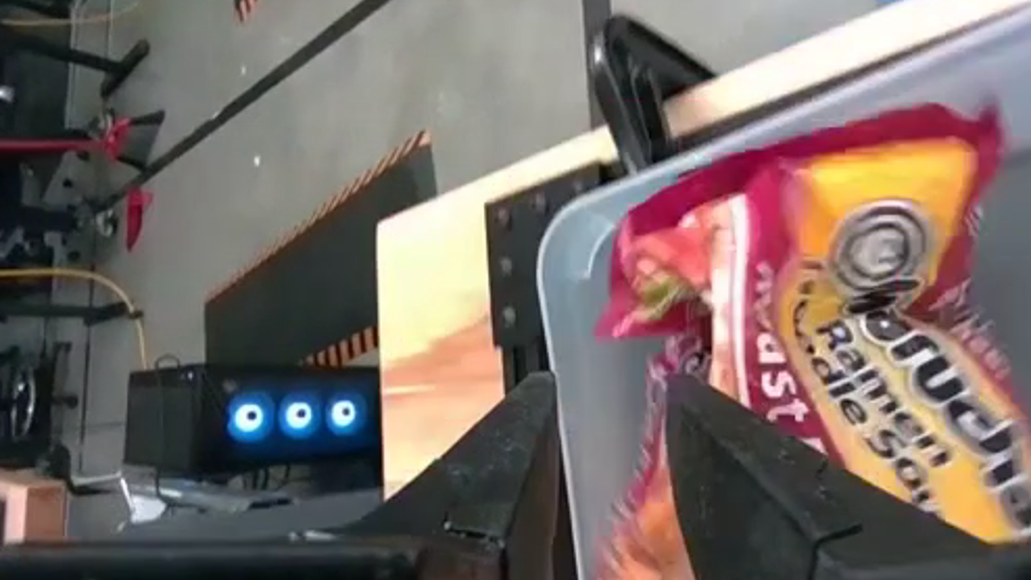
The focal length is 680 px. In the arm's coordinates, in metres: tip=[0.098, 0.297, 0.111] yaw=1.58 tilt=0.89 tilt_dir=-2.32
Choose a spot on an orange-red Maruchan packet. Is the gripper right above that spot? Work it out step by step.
Orange-red Maruchan packet: at (858, 339)
Going straight down, the gripper lands at: (855, 411)
Gap right in the image ≈ 0.019 m
Gap up in the image ≈ 0.014 m
Image right, in the arm's axes = (cos(yaw), sin(yaw)) = (cos(1.58), sin(1.58)) = (-0.009, 1.000)
Image up, in the arm's axes = (-sin(yaw), cos(yaw)) = (-1.000, -0.009)
Move = gap right * image right + gap up * image up = 0.019 * (-0.009, 1.000) + 0.014 * (-1.000, -0.009) = (-0.014, 0.019) m
Goal = tip + move = (0.098, 0.297) + (-0.014, 0.019) = (0.084, 0.316) m
Length of the move = sqrt((-0.014)^2 + 0.019^2) = 0.024 m
Lined up (within 0.02 m)? 0.024 >= 0.02, so no
